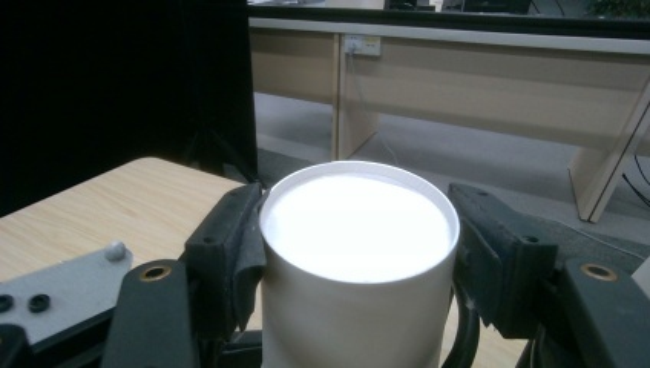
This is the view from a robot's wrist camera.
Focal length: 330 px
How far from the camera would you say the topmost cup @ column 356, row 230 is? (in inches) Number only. 3.4
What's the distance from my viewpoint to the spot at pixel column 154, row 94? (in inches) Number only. 49.4
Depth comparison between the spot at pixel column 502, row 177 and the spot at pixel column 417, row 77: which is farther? spot at pixel column 502, row 177
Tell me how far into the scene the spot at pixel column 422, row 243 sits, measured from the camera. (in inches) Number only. 3.2
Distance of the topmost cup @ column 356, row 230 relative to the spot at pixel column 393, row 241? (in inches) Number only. 0.4
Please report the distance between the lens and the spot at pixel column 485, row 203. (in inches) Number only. 3.4
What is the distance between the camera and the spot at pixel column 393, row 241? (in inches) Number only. 3.2
